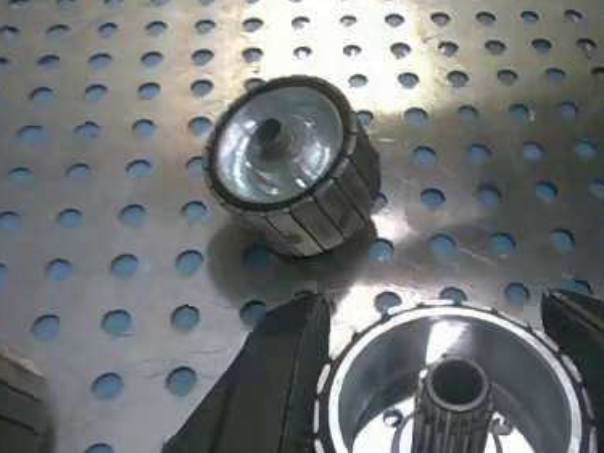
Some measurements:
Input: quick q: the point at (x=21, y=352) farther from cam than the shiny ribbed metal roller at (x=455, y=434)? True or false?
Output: true
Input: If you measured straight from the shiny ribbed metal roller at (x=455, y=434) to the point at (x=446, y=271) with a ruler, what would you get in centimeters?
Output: about 7.5 cm
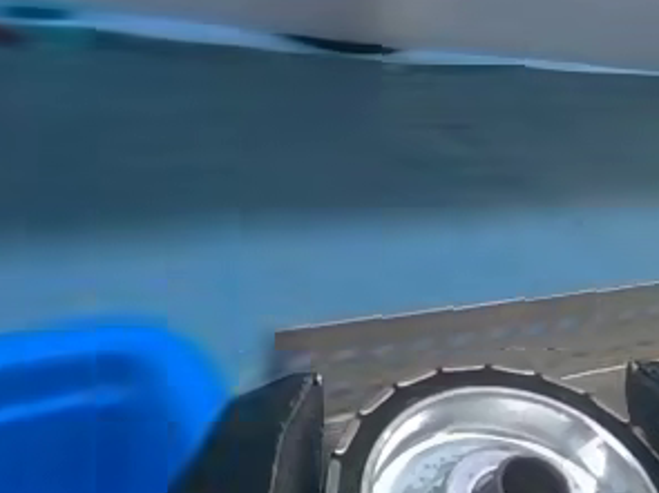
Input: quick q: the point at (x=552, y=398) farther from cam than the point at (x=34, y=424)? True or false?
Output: false
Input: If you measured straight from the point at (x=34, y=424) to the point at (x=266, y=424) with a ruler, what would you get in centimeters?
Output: about 14.8 cm
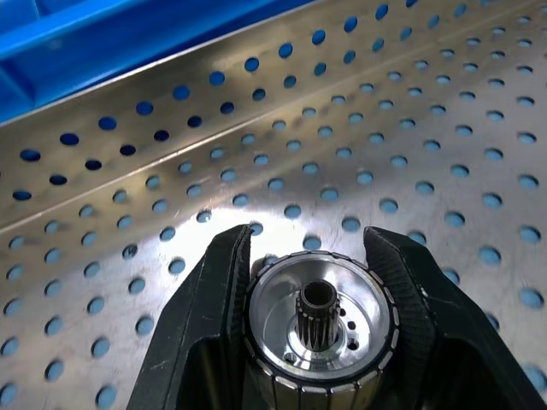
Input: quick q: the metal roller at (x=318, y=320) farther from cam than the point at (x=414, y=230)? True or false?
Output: false
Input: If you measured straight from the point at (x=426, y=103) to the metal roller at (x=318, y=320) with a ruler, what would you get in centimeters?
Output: about 12.6 cm
